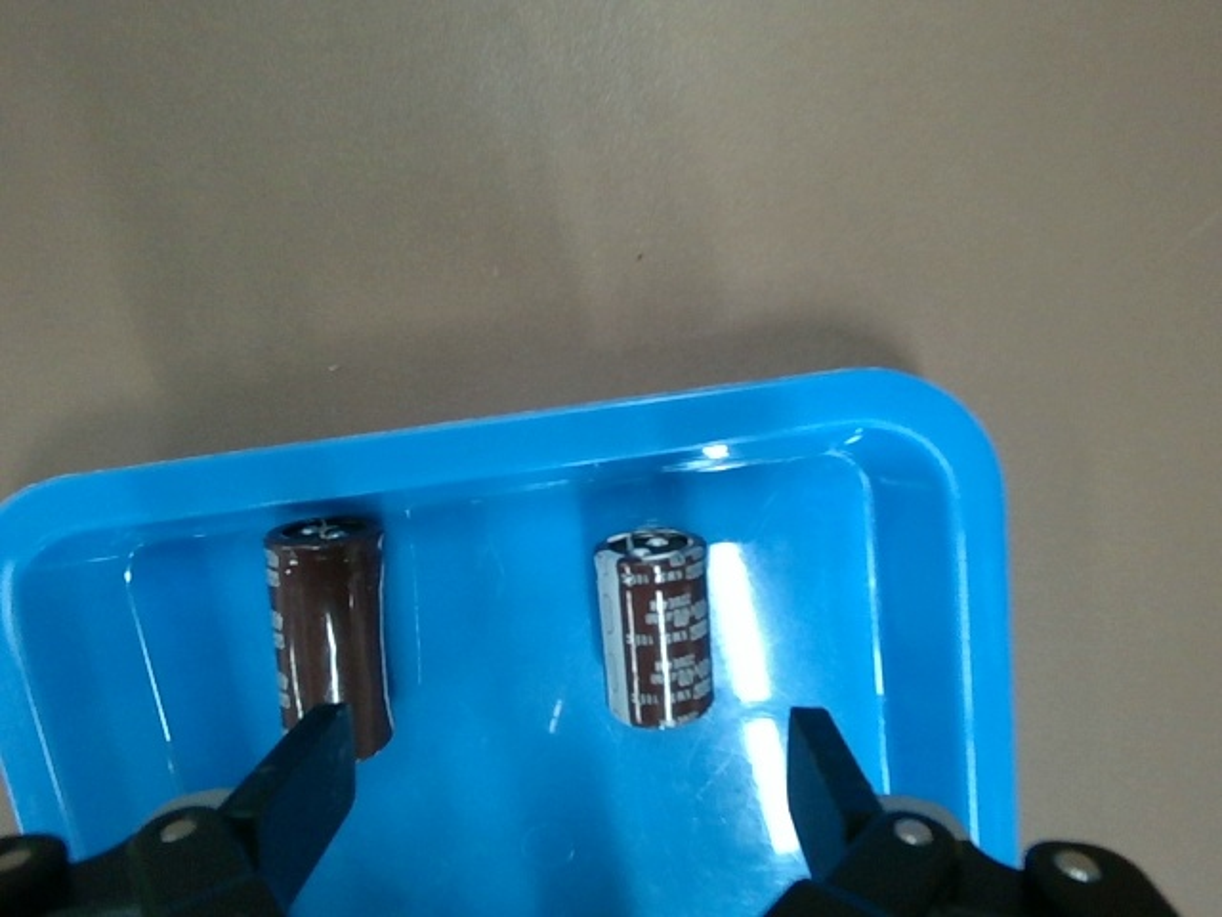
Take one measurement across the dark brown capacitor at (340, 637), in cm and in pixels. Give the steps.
Actual size ≈ 2.6 cm
Edge pixels: (276, 641), (381, 636)
Size in pixels = √((381 − 276)² + (641 − 636)²) = 105 px
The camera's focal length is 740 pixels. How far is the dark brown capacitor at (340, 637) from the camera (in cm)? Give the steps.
Depth = focal length × actual size ÷ size in pixels = 740 × 2.6 ÷ 105 = 18.3 cm
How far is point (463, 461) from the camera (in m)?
0.179
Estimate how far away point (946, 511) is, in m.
0.184
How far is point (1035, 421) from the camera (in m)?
0.210
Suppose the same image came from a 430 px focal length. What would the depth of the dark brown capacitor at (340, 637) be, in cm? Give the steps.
Depth = focal length × actual size ÷ size in pixels = 430 × 2.6 ÷ 105 = 10.6 cm
